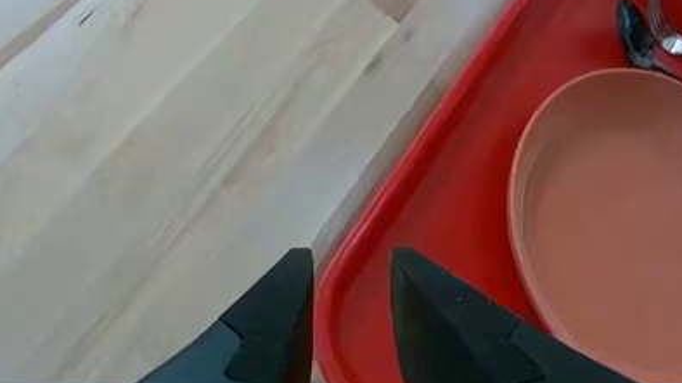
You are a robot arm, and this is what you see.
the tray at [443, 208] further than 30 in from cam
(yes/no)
no

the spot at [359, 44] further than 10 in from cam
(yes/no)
yes

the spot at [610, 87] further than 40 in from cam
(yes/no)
no

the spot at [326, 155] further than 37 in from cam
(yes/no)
no

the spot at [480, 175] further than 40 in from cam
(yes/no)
no

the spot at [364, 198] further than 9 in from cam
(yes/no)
yes

